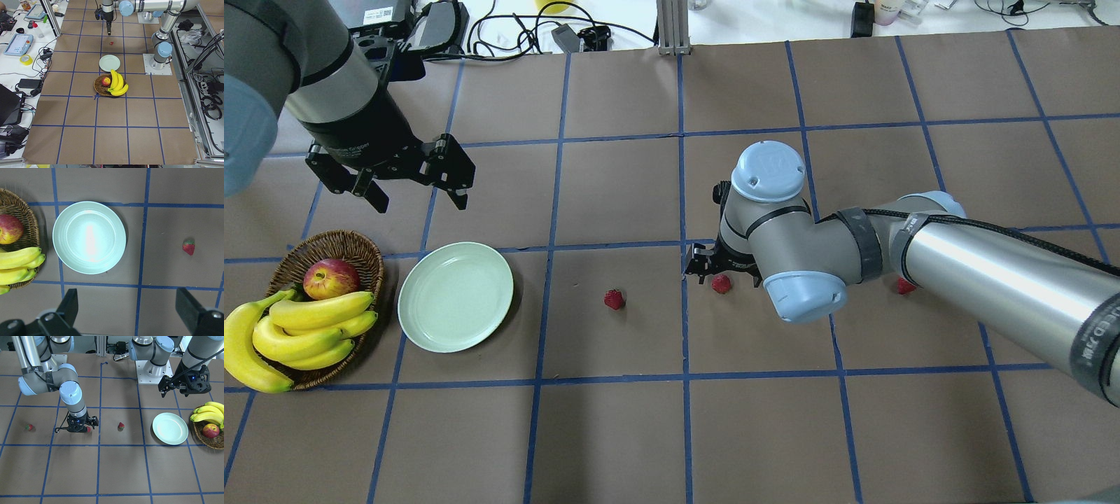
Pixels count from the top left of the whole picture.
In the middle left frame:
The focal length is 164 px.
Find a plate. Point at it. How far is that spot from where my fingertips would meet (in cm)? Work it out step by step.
Where the fingertips would meet: at (126, 291), depth ≈ 15.9 cm
Plate: at (89, 238), depth ≈ 45.4 cm
Ahead = object depth - fingertip depth = 45.4 - 15.9 = 29.5 cm
Right of the fingertips ≈ -8.2 cm
Down from the fingertips ≈ -7.6 cm
Distance = sqrt(ahead^2 + right^2 + down^2) = sqrt(29.5^2 + (-8.2)^2 + (-7.6)^2) = 31.5 cm
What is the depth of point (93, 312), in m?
0.53
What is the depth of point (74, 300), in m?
0.13
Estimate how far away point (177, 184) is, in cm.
40.8
